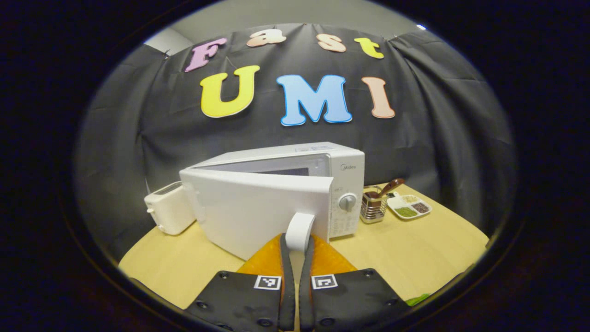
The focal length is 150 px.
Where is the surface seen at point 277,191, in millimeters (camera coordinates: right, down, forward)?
(-18, 27, 150)

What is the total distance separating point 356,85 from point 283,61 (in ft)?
1.45

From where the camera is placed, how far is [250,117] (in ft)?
2.15

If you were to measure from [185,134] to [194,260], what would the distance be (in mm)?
678

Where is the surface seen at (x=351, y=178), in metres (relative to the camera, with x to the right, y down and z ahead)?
(0.124, 0.024, 0.308)

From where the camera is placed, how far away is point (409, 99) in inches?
26.91

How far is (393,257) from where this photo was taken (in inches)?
9.66

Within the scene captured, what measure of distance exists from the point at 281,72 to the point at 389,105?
67.1 cm

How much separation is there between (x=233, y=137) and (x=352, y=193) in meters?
0.60

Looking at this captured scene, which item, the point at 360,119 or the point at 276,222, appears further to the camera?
the point at 360,119

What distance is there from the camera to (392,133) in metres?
0.71

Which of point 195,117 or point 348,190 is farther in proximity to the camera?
point 195,117

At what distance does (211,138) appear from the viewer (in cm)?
64.2

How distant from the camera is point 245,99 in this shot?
2.063ft

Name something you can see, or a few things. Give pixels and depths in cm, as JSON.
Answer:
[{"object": "microwave", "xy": [276, 198], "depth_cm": 15.2}]

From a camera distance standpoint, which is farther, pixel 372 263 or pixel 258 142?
pixel 258 142

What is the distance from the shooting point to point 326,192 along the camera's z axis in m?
0.13

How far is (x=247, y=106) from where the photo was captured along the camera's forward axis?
0.64m
